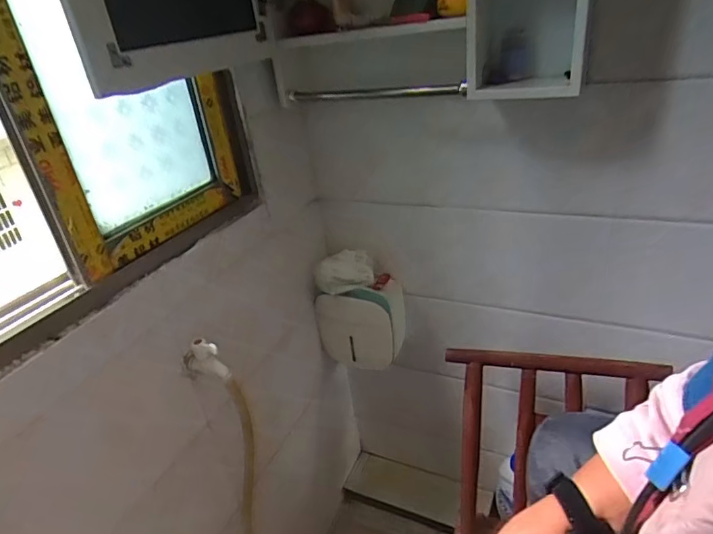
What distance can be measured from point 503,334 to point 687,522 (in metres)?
0.872

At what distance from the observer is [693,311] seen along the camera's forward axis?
2.853 ft

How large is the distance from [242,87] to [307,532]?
3.582 ft

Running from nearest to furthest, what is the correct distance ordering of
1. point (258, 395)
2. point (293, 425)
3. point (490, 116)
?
point (490, 116) < point (258, 395) < point (293, 425)

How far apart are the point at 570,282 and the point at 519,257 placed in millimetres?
107

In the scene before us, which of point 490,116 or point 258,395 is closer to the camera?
point 490,116

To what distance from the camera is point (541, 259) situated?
0.959m

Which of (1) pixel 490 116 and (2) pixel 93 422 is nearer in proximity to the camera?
(2) pixel 93 422

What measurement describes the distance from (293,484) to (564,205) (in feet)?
3.000

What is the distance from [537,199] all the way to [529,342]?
0.335 metres

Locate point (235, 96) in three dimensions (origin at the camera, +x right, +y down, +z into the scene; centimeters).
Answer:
(-20.8, -29.6, 84.1)

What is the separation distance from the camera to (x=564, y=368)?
92.8cm

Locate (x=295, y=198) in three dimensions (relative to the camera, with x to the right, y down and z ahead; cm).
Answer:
(-12.7, -14.2, 101.1)

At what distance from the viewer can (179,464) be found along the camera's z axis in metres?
0.867

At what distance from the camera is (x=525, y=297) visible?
101.7 centimetres

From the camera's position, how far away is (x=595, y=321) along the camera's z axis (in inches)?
38.14

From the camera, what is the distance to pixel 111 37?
0.594 m

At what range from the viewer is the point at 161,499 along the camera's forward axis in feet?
2.846

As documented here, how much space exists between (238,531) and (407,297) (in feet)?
2.051

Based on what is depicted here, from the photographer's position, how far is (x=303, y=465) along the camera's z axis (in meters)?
1.246

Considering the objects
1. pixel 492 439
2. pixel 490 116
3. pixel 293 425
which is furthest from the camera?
pixel 492 439

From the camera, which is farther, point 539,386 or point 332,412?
point 332,412

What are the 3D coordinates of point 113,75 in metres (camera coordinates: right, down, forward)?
(-0.304, -0.241, 0.611)
